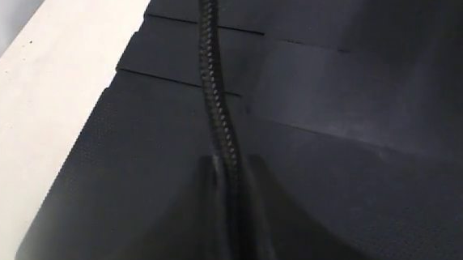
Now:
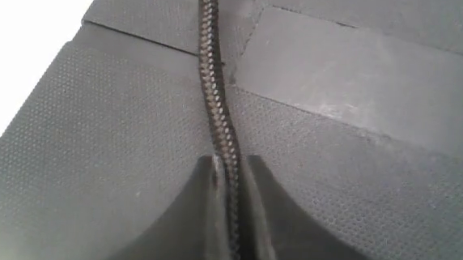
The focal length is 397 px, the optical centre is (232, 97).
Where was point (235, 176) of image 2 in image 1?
on the gripper
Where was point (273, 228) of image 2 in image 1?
on the gripper
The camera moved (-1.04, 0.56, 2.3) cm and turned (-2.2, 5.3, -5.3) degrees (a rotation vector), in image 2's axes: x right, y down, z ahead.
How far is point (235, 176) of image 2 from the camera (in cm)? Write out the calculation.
Match in image 1: it moves with the camera, so can't triangulate
Depth by eye ≈ 10.7 cm
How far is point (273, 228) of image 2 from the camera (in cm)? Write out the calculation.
Match in image 1: it moves with the camera, so can't triangulate
Depth by eye ≈ 7.6 cm
